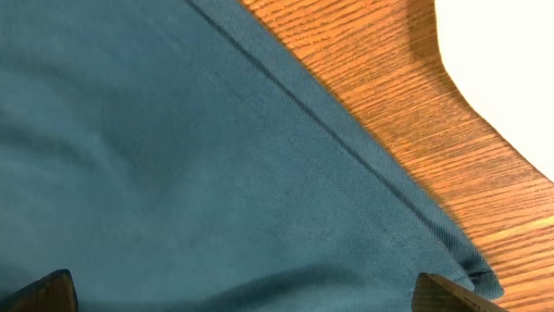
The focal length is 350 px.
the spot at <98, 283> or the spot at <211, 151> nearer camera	The spot at <211, 151>.
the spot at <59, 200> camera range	22.4 cm.
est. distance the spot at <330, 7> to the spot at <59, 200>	20.5 cm.
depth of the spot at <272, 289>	21.1 cm.
